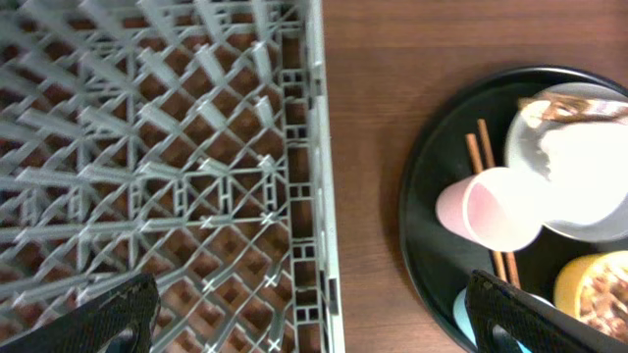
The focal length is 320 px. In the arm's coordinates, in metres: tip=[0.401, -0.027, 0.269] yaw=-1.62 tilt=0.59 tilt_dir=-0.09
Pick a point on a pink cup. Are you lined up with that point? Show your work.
Pink cup: pixel (487, 205)
Where the gripper would land: (306, 239)
Offset right in the image: about 0.181 m
Offset up in the image: about 0.038 m
Image right, in the arm's axes = (cos(yaw), sin(yaw)) = (cos(-1.62), sin(-1.62)) = (-0.049, -0.999)
Image up, in the arm's axes = (-sin(yaw), cos(yaw)) = (0.999, -0.049)
Move = offset right * image right + offset up * image up = 0.181 * (-0.049, -0.999) + 0.038 * (0.999, -0.049) = (0.029, -0.183) m
New position = tip + move = (0.401, -0.027) + (0.029, -0.183) = (0.430, -0.210) m
Distance to move = sqrt(0.029^2 + (-0.183)^2) = 0.185 m
Lined up (within 0.02 m)? 0.185 >= 0.02, so no
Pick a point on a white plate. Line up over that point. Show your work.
White plate: pixel (526, 160)
Where the gripper would land: (306, 239)
Offset right in the image: about 0.265 m
Offset up in the image: about 0.095 m
Image right, in the arm's axes = (cos(yaw), sin(yaw)) = (cos(-1.62), sin(-1.62)) = (-0.049, -0.999)
Image up, in the arm's axes = (-sin(yaw), cos(yaw)) = (0.999, -0.049)
Move = offset right * image right + offset up * image up = 0.265 * (-0.049, -0.999) + 0.095 * (0.999, -0.049) = (0.082, -0.269) m
New position = tip + move = (0.401, -0.027) + (0.082, -0.269) = (0.483, -0.296) m
Distance to move = sqrt(0.082^2 + (-0.269)^2) = 0.281 m
Already lined up (within 0.02 m)? 0.281 >= 0.02, so no
